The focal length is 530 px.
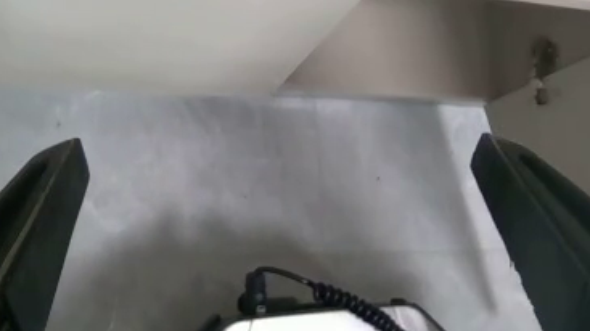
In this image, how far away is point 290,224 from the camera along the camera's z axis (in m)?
0.843

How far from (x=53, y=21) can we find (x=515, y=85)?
66.1 cm

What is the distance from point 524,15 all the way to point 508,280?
45.7 cm

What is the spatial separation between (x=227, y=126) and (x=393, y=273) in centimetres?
36.7

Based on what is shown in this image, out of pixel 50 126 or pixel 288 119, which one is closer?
pixel 50 126

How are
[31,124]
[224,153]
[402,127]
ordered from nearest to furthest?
[31,124] < [224,153] < [402,127]

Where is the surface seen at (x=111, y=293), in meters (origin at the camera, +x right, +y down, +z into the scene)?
(-0.261, 0.181, 0.721)

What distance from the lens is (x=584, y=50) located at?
0.724 metres

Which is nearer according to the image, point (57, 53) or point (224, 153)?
point (57, 53)

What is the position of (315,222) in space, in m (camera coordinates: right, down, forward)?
(0.031, 0.092, 0.860)

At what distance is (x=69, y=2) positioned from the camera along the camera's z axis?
43.8 cm

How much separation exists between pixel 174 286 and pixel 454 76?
0.539 metres

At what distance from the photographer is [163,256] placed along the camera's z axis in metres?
0.759

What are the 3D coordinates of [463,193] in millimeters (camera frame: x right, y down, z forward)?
(299, 51, 976)

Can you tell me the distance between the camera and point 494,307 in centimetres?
94.9

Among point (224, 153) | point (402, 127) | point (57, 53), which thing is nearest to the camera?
point (57, 53)

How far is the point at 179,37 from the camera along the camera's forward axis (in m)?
0.532

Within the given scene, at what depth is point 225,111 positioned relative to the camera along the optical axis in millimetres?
839

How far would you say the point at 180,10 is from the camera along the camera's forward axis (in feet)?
1.575

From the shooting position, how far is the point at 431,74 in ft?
2.745

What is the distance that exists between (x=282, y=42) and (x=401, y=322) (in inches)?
13.52

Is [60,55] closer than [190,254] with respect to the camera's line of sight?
Yes

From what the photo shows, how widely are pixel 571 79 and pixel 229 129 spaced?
1.599ft
